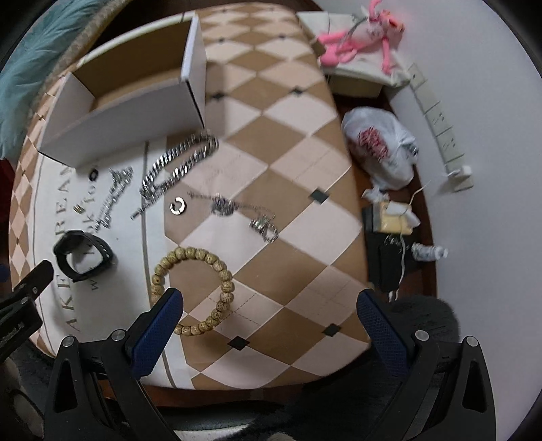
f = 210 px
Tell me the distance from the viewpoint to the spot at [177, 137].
About 166 millimeters from the camera.
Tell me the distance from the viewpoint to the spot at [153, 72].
The spot at [153, 72] sits about 170 millimeters away.
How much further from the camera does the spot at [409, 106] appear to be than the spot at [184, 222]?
The spot at [409, 106] is farther by 344 millimeters.
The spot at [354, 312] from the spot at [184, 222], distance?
Estimated: 162 millimeters.
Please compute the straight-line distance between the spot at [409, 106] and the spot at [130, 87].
Just about 778 millimeters.
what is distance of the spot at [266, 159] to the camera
I'd say 168 millimeters.
